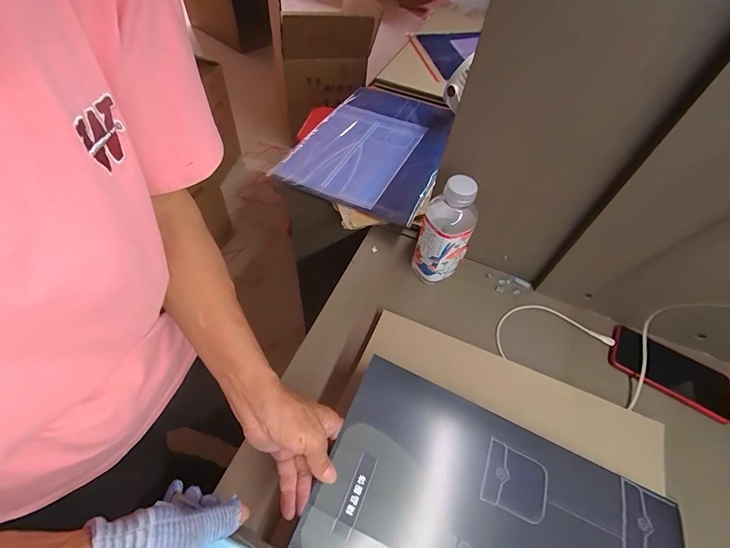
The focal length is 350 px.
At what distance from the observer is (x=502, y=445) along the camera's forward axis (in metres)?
0.393

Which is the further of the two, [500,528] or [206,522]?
[500,528]

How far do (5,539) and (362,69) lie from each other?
191.0cm

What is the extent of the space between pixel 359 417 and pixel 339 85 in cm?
176.8

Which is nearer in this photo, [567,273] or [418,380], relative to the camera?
[418,380]

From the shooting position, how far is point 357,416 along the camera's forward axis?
1.254 feet

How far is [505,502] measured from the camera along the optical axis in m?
0.363

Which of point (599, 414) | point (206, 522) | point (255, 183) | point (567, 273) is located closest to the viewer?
point (206, 522)

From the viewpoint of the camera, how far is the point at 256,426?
318 mm

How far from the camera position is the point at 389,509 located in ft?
1.138

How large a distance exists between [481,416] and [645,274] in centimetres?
36.6

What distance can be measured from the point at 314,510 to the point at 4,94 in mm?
370

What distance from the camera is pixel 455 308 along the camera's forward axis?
54.6 cm

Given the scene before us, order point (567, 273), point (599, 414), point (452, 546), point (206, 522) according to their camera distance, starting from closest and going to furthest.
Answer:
1. point (206, 522)
2. point (452, 546)
3. point (599, 414)
4. point (567, 273)

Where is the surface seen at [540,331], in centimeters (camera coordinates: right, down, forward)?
(27.5, 9.0, 54.3)

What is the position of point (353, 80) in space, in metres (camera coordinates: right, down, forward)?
(-0.057, -0.966, 1.741)

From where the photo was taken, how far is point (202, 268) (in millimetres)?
326

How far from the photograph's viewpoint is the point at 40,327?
180 mm

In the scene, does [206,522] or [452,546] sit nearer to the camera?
[206,522]

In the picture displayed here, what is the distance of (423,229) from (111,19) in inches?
15.89

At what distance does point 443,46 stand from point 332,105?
0.828 m

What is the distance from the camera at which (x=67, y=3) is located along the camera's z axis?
0.151 metres

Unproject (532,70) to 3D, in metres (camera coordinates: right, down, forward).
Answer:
(0.187, -0.227, 0.388)
